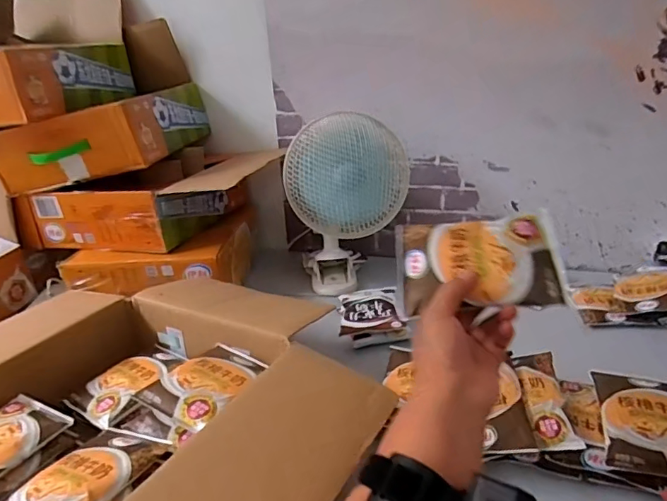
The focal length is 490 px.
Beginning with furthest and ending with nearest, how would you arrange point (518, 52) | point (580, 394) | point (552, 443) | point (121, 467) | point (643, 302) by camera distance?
point (518, 52) > point (643, 302) > point (580, 394) > point (552, 443) > point (121, 467)

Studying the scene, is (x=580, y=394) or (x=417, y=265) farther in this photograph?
(x=580, y=394)

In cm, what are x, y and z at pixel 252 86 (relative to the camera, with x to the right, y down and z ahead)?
(-16.7, -33.8, 102.2)

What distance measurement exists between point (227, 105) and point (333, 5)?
302 mm

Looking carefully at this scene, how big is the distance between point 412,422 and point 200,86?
3.034 feet

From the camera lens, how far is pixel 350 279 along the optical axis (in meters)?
0.938

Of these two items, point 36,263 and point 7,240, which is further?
point 36,263

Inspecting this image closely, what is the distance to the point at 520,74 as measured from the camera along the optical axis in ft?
2.866

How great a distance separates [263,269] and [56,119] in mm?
462

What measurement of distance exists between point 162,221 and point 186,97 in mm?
333

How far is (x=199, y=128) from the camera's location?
3.310ft

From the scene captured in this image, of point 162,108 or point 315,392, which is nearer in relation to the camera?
point 315,392

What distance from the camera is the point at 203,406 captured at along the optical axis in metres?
0.493

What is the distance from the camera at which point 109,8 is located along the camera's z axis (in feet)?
3.272

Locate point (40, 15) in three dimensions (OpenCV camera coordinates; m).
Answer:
(-0.593, -0.476, 1.002)

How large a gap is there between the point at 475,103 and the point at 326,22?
0.319 metres

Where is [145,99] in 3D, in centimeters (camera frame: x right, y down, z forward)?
(-32.3, -26.0, 85.1)

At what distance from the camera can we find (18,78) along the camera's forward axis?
743mm

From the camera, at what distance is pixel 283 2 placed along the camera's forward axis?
0.932m

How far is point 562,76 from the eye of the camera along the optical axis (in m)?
0.851

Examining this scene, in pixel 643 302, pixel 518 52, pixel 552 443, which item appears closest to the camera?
pixel 552 443

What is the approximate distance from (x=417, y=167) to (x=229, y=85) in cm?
42.7

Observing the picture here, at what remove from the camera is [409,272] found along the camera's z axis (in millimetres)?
442
